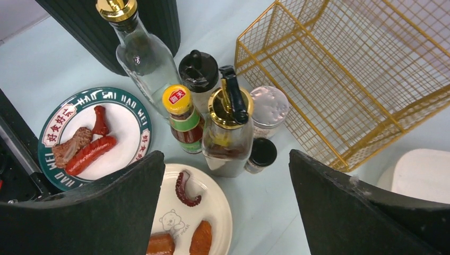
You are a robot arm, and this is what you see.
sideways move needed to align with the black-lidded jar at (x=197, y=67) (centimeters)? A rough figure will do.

Maybe 4 cm left.

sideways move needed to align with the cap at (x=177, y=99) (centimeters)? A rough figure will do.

Maybe 5 cm left.

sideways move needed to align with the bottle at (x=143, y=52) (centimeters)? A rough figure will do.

Maybe 9 cm left.

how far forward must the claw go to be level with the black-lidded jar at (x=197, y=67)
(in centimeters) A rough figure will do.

About 21 cm along the axis.

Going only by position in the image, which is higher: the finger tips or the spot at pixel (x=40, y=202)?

In the image, the finger tips appear higher than the spot at pixel (x=40, y=202).

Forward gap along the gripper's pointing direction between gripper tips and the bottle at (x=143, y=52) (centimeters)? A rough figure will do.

14 cm forward.

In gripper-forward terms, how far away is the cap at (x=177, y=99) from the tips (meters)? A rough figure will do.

The cap at (x=177, y=99): 0.10 m.

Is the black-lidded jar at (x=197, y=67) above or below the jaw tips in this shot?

In the shot, the black-lidded jar at (x=197, y=67) is above the jaw tips.

